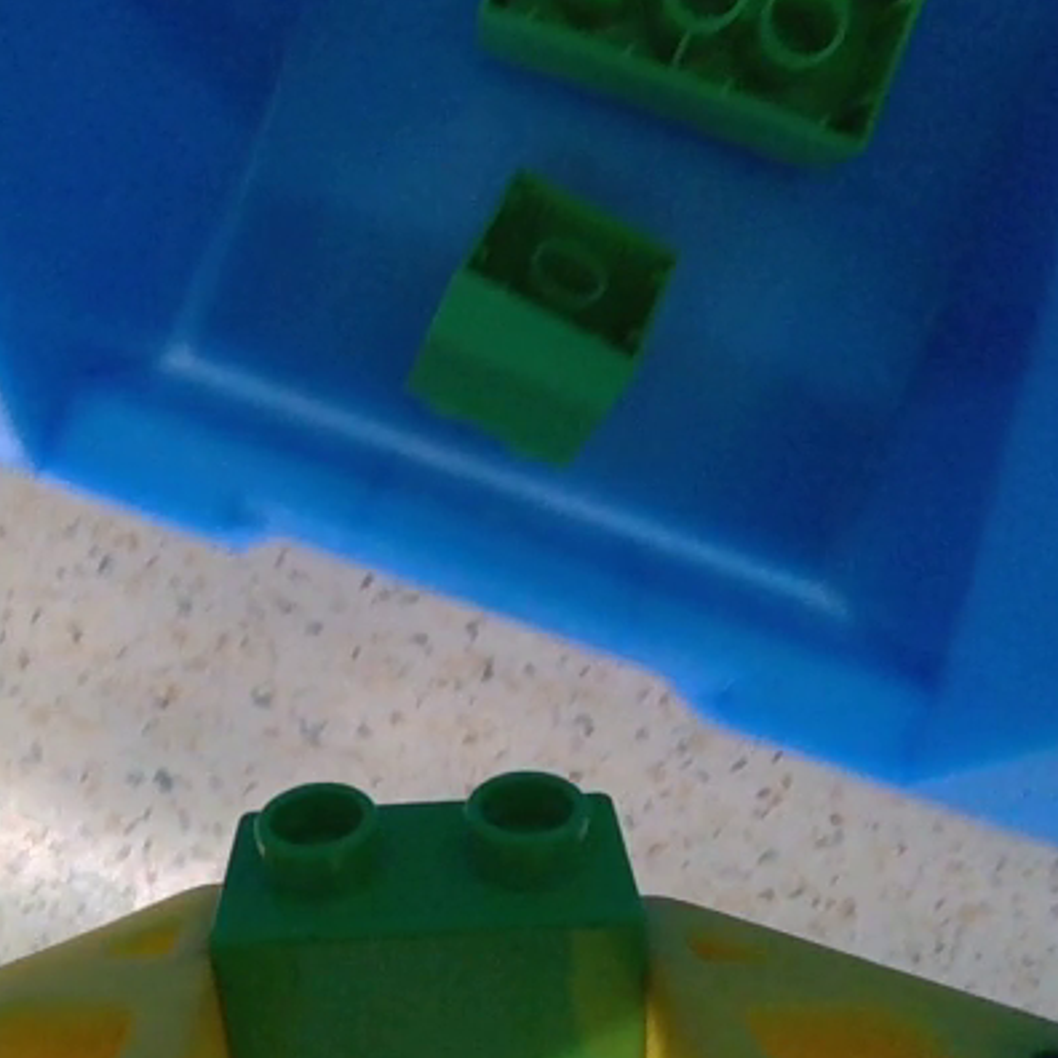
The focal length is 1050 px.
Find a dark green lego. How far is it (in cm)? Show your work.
Position in the image: (535, 345)
Edges: (488, 431), (601, 215)
Size in the image = sqrt((601 - 488)^2 + (431 - 215)^2) = 244 px
Real size: about 4.0 cm
Distance = focal length * real size / size in the image = 1050 * 4.0 / 244 = 17.2 cm
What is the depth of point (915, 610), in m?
0.16
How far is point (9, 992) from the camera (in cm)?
7.1
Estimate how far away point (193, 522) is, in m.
0.14
